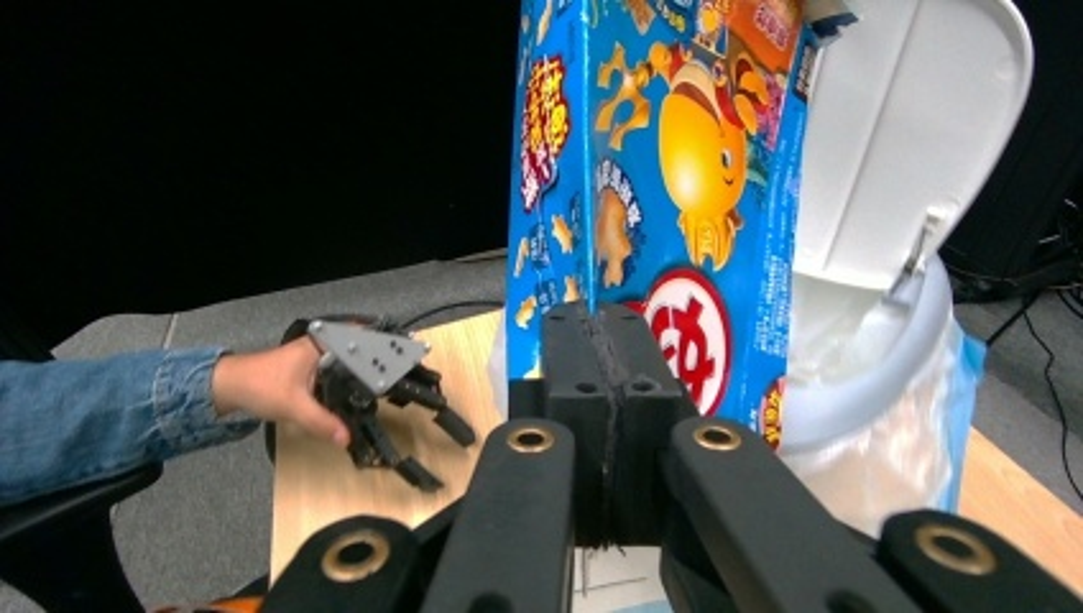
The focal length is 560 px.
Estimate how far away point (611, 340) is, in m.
0.10
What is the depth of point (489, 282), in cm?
175.5
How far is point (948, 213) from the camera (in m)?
0.25
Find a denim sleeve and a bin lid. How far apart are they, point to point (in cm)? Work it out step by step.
Denim sleeve: pixel (103, 415), depth: about 42.2 cm
Bin lid: pixel (923, 70), depth: about 24.0 cm
Gap in the image plane: about 53.5 cm
Depth gap = 42.2 - 24.0 = 18.2 cm
Total distance = sqrt(gap in the image plane^2 + depth gap^2) = sqrt(53.5^2 + 18.2^2) = 56.5 cm
